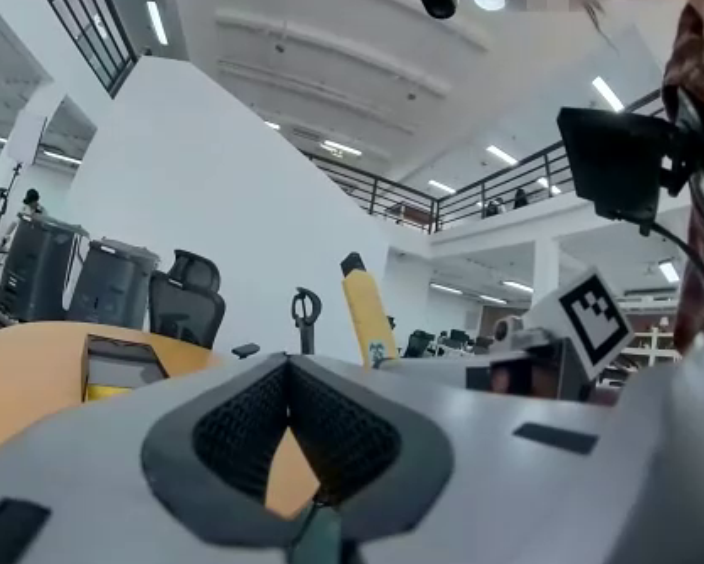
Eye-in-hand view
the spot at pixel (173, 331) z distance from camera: 1.19 m
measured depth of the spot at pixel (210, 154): 2.37 m
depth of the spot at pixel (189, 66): 2.16 m
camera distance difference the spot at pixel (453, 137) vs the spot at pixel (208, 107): 2.99 m
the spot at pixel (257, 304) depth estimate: 2.68 m
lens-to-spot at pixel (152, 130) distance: 2.08 m
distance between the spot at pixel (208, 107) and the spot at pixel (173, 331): 2.81 m
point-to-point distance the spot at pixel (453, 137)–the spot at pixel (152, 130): 5.98 m
